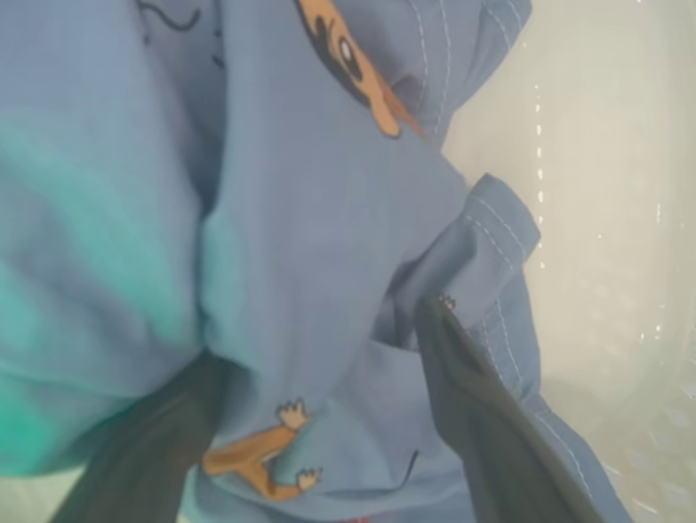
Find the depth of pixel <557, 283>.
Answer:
7.2 inches, roughly.
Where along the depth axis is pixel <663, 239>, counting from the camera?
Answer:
Somewhere near 6.5 inches.
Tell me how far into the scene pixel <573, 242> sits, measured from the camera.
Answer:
7.0 inches from the camera.
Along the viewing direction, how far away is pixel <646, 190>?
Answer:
It's roughly 6.4 inches from the lens.
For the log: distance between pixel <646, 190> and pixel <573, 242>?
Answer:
~1.2 inches
